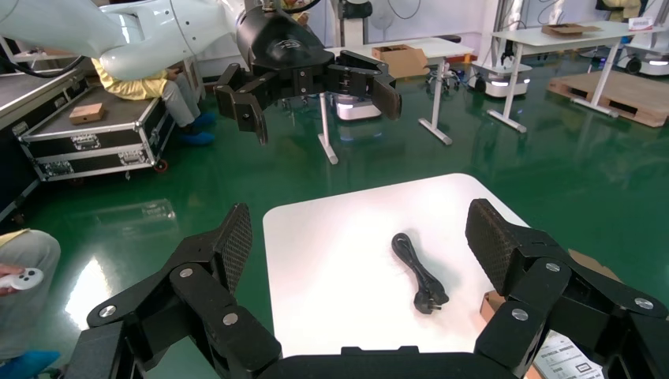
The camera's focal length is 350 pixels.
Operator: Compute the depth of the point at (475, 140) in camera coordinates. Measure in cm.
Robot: 284.5 cm.
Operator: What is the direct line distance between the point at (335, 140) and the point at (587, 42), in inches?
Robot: 80.1 in.
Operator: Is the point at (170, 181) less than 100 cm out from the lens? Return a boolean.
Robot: False
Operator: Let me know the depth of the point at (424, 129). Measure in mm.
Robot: 3072 mm.
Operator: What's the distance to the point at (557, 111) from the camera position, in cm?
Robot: 325.4 cm.
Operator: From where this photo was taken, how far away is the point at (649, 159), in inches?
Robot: 96.5 in.
